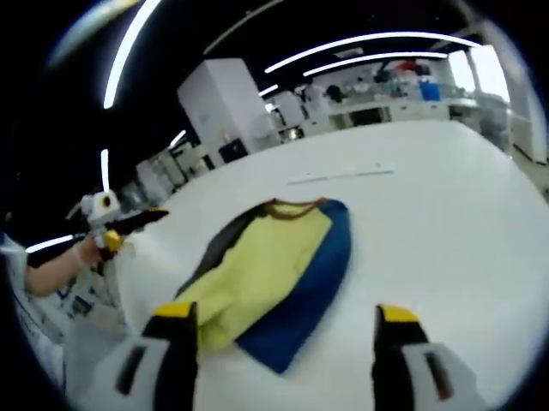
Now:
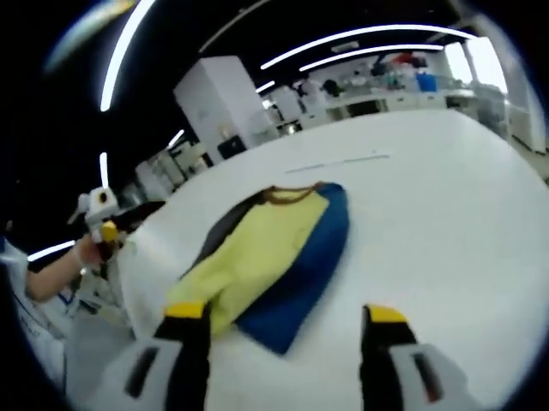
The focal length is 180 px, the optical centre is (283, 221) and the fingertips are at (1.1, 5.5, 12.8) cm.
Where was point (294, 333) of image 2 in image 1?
[293, 355]
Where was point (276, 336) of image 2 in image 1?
[276, 356]
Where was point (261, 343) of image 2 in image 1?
[261, 362]
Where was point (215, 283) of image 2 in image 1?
[216, 301]
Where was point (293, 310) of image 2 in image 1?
[295, 333]
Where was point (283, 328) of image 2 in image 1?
[282, 349]
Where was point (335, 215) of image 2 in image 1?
[338, 236]
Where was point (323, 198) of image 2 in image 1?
[326, 216]
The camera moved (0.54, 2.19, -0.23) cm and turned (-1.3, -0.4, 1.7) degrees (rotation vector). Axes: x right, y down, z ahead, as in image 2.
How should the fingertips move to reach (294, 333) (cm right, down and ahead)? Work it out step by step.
Same point in image 1: (293, 355)
Lens distortion: too large to triangulate
Estimated depth ≈ 14.1 cm
Right of the camera ≈ 1.1 cm
Down from the camera ≈ 10.2 cm
Offset = (right, down, depth) - fingertips = (1.1, 10.2, 14.1) - (1.1, 5.5, 12.8) = (0.0, 4.7, 1.3) cm
If I closed now, would that point be between the fingertips? no
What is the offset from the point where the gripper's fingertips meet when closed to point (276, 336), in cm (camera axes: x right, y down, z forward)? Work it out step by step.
Same point in image 1: (276, 356)
Lens distortion: too large to triangulate
Estimated depth ≈ 13.9 cm
Right of the camera ≈ -0.6 cm
Down from the camera ≈ 10.4 cm
Offset = (right, down, depth) - fingertips = (-0.6, 10.4, 13.9) - (1.1, 5.5, 12.8) = (-1.7, 4.9, 1.1) cm
If I closed now, would that point be between the fingertips? no
